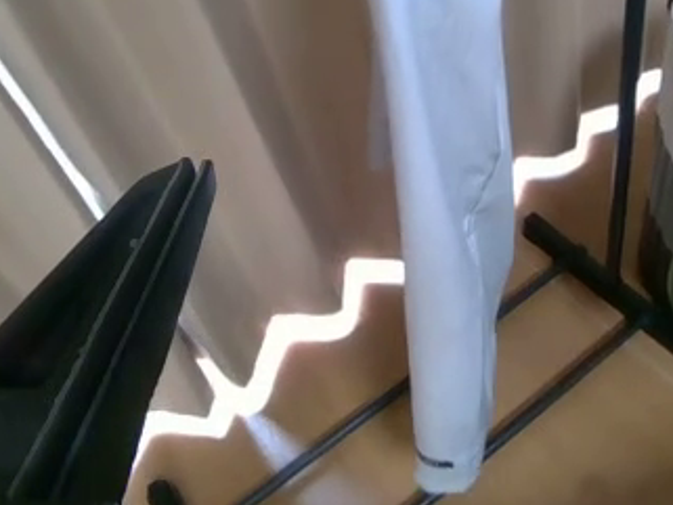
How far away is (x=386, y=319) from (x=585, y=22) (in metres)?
0.601

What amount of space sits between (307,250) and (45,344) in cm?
94.7

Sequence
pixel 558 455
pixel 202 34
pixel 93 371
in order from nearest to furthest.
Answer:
1. pixel 93 371
2. pixel 202 34
3. pixel 558 455

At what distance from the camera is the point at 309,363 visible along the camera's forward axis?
1155mm

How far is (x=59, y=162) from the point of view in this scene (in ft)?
2.503

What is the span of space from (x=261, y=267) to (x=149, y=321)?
3.079 ft

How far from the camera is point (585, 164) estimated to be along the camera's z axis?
126.4cm

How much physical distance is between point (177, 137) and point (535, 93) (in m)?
0.604

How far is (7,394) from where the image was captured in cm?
10.4

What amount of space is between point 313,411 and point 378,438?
4.65 inches

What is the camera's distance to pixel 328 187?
1022mm

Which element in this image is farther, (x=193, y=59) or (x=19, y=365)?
(x=193, y=59)

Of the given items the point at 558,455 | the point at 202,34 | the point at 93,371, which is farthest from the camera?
the point at 558,455

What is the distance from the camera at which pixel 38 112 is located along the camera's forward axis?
718 mm

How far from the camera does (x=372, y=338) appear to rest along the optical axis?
1156mm

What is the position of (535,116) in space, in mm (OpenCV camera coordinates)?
(346, -237, 1152)

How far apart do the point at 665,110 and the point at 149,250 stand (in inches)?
34.46

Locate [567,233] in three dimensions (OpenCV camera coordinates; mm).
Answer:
(408, -33, 1182)

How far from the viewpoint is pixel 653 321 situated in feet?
3.370

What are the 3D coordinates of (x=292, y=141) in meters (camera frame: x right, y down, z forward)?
(-0.058, -0.151, 0.930)

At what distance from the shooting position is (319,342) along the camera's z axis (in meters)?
1.175

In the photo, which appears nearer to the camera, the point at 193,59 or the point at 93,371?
the point at 93,371
